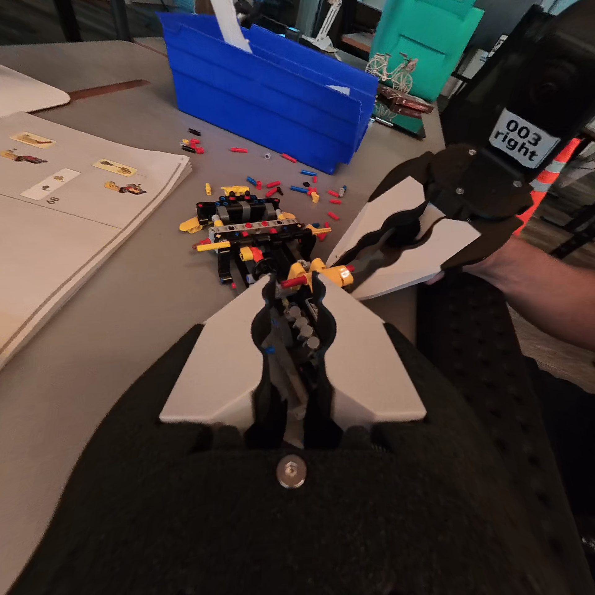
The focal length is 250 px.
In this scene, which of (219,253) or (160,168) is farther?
(160,168)

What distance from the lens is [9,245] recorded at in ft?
0.601

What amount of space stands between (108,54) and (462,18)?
1107 mm

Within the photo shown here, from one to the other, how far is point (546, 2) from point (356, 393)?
7.793m

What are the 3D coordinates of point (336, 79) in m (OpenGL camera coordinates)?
(0.072, 0.401, -0.459)

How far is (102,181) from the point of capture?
251mm

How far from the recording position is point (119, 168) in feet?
0.884

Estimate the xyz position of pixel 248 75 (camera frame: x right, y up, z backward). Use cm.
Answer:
(-6.4, 29.0, -32.6)

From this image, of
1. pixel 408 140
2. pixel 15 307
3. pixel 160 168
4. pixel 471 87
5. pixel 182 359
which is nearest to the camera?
pixel 182 359

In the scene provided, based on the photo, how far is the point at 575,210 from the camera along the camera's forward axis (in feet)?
9.614

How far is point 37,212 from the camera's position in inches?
8.19

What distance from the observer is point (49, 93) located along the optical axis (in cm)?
32.2

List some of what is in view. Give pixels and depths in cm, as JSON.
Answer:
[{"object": "lego chassis", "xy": [257, 238], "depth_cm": 20.7}]

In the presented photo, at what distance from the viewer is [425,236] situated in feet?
0.573

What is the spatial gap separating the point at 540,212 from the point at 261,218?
367.2 centimetres

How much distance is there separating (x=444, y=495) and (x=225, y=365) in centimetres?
6.0

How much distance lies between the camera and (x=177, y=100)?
1.261ft
